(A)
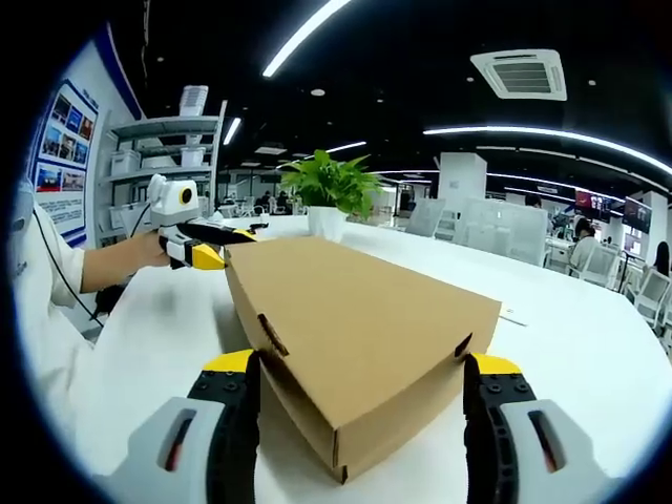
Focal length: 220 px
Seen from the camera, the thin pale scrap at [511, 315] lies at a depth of 12.2 inches.
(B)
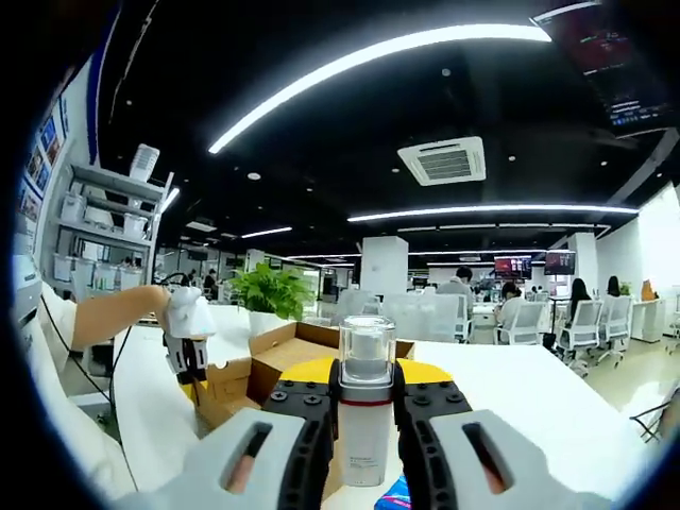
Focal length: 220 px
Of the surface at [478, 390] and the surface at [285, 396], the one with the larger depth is the surface at [478, 390].
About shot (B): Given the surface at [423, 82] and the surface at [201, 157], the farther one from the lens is the surface at [201, 157].
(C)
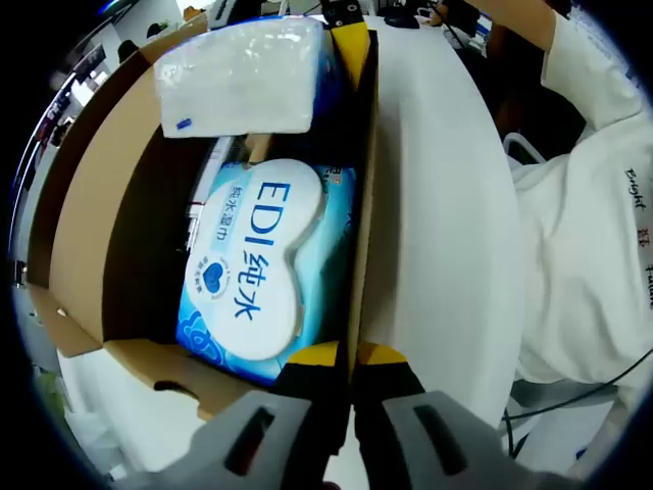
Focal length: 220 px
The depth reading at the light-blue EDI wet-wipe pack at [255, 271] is 4.1 inches.
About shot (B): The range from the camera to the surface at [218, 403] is 8.1 inches.
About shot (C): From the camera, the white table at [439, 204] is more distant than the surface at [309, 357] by 3.5 inches.
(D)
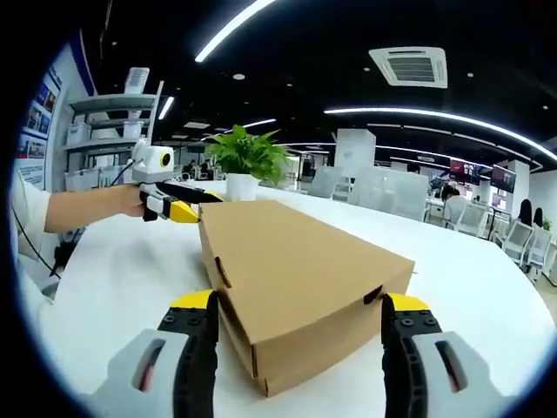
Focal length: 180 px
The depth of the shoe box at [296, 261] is 5.2 inches.
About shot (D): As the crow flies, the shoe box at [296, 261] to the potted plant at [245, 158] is 25.2 inches.
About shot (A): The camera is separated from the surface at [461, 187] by 197.2 inches.
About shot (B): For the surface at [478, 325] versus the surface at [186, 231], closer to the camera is the surface at [478, 325].
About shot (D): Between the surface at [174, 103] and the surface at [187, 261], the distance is 197.2 inches.
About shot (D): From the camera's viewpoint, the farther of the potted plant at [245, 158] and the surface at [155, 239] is the potted plant at [245, 158].
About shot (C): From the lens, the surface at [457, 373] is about 5.6 inches away.
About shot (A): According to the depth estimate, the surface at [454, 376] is 4.1 inches from the camera.
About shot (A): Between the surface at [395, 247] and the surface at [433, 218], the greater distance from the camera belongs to the surface at [433, 218].
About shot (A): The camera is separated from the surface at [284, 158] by 204.5 inches.
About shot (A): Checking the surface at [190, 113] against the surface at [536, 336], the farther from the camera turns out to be the surface at [190, 113].
